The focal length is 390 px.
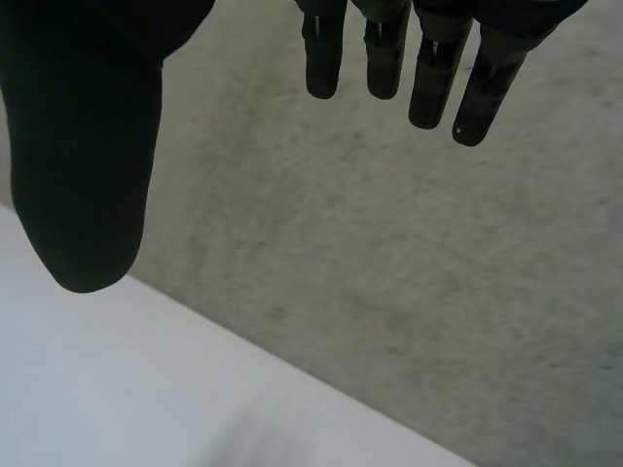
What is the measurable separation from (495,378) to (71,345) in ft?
2.029

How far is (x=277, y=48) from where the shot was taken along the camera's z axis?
628 mm

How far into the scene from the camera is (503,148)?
1.908ft

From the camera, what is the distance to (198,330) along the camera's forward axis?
63.2 cm

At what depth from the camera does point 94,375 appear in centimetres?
43.4

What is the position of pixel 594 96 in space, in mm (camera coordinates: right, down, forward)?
(418, -195, 554)

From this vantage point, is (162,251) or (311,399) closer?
(311,399)

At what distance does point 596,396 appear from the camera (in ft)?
1.936

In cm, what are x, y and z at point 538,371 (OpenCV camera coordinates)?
(36.5, 22.3, 60.2)

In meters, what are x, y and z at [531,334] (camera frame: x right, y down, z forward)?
(0.352, 0.164, 0.599)

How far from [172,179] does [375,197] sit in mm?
356

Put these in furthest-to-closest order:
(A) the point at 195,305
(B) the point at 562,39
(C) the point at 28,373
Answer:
1. (A) the point at 195,305
2. (B) the point at 562,39
3. (C) the point at 28,373

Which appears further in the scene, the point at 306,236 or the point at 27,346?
the point at 306,236

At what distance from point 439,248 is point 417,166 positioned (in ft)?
0.443

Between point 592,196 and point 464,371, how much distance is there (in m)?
0.332

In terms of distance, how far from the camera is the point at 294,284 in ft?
2.162

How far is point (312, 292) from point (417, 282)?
17.3 centimetres

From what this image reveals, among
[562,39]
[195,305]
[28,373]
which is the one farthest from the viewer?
[195,305]

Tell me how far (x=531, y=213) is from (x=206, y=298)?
21.80 inches

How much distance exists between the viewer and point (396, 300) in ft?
2.071

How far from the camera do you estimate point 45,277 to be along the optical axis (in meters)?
0.570

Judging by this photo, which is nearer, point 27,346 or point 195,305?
point 27,346

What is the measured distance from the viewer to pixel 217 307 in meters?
0.687
